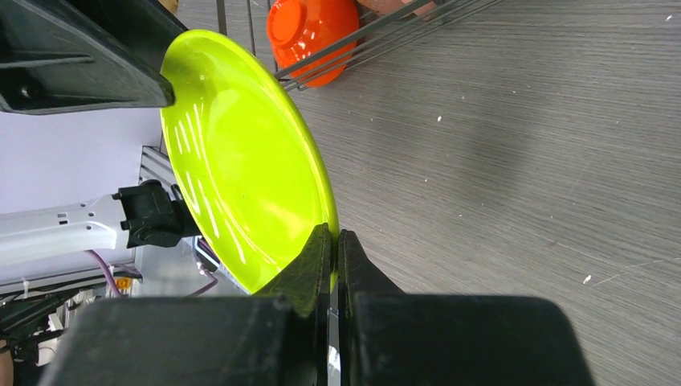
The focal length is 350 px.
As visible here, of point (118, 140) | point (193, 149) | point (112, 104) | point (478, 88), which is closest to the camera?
point (112, 104)

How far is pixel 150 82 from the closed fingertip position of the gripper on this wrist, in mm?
112

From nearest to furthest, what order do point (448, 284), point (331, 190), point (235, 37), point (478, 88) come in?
1. point (331, 190)
2. point (478, 88)
3. point (448, 284)
4. point (235, 37)

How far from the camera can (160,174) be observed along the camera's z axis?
0.725 meters

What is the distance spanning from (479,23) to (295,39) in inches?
7.03

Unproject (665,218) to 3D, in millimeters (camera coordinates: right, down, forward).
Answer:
(228, 17, 242)

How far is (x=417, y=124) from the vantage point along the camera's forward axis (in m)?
0.359

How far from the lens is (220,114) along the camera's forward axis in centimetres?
19.1

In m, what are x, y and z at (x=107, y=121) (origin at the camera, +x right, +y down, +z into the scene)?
(-0.487, -0.151, 0.712)

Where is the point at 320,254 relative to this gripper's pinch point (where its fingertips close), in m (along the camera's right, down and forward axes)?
(-0.004, 0.002, -0.043)

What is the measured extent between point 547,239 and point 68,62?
13.42 inches

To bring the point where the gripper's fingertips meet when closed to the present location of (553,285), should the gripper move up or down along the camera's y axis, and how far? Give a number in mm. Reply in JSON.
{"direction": "down", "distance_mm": 59}

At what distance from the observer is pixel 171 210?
51.0 cm

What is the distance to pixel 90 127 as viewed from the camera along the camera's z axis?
693 millimetres

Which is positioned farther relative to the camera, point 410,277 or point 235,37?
point 235,37

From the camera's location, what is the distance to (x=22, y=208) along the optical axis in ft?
2.143

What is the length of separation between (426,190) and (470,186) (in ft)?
0.148

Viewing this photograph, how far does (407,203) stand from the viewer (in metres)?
0.370

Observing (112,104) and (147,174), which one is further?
(147,174)

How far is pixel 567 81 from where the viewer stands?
27.5cm

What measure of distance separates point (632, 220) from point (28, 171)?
0.892 m

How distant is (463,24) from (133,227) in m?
0.468

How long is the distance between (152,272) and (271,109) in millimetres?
760

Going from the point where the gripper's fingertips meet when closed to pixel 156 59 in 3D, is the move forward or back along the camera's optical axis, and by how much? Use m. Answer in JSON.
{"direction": "forward", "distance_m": 0.046}

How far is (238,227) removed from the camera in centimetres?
22.1

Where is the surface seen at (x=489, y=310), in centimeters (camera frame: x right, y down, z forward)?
(1.4, 1.1, 3.3)
